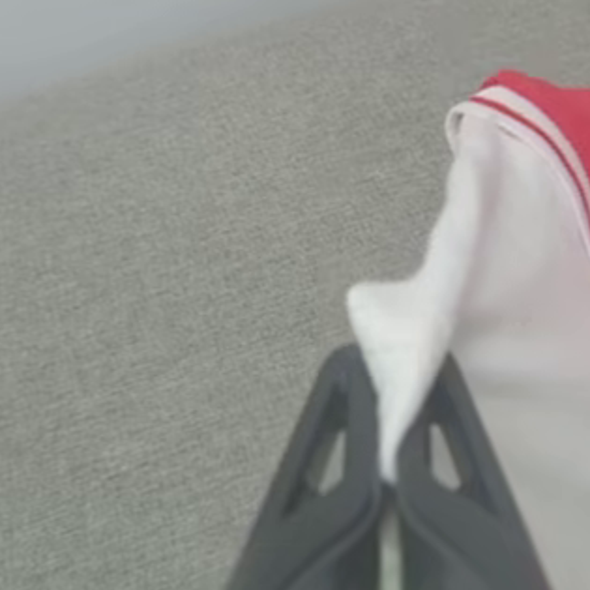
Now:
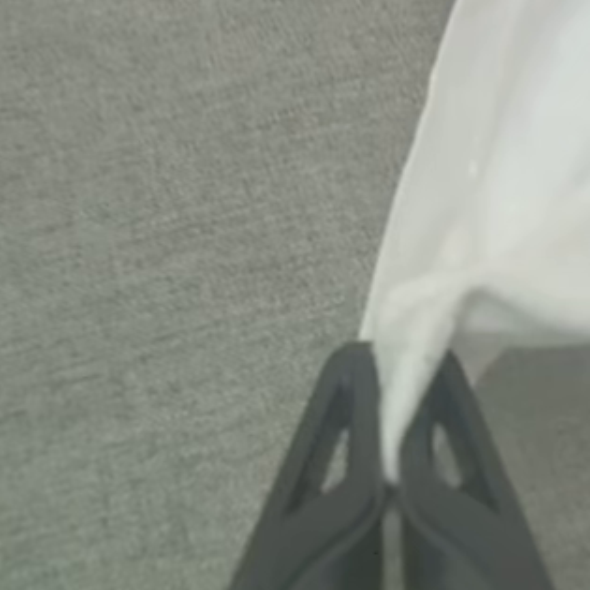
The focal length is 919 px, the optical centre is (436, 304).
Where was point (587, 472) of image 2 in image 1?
out of view
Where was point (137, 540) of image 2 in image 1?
out of view
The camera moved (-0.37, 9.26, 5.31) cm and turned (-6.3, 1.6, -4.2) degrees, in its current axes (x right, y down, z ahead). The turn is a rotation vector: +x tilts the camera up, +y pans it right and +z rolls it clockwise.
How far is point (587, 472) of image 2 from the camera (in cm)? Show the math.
Same point in image 1: out of view, so can't triangulate
Depth ~ 13.2 cm
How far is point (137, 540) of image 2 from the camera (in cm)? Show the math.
Same point in image 1: out of view, so can't triangulate
Depth ~ 12.7 cm
